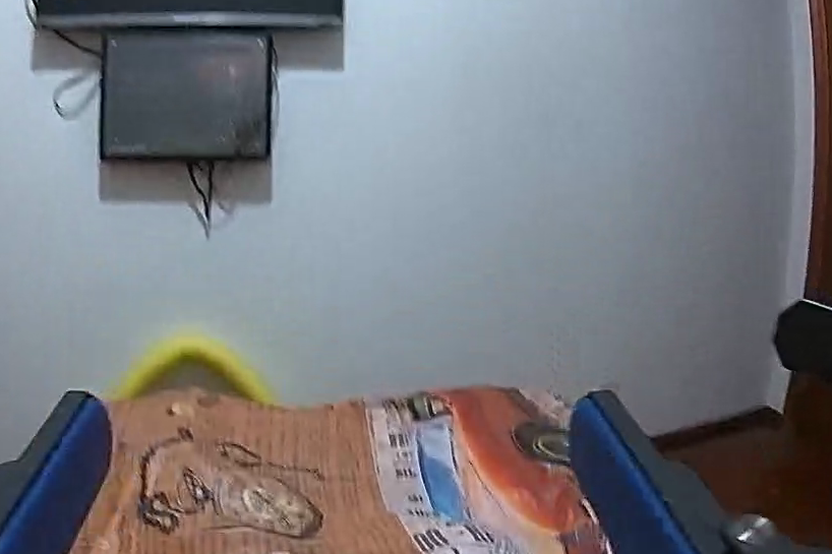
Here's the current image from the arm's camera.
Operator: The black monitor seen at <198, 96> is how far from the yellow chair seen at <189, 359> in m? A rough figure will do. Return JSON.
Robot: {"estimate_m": 0.63}
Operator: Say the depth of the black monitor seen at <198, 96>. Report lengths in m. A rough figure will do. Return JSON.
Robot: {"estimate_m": 1.37}
